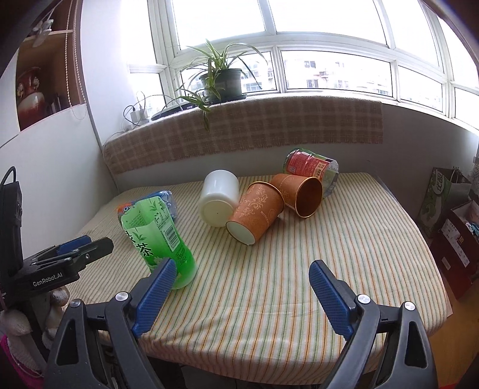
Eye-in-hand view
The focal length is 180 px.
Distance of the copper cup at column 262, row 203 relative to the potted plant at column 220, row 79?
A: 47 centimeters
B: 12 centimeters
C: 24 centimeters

A

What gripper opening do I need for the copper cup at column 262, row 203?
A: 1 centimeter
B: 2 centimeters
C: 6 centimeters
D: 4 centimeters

C

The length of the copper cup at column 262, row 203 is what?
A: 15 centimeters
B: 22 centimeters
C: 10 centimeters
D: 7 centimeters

C

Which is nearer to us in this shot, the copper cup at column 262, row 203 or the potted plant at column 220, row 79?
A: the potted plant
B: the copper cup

B

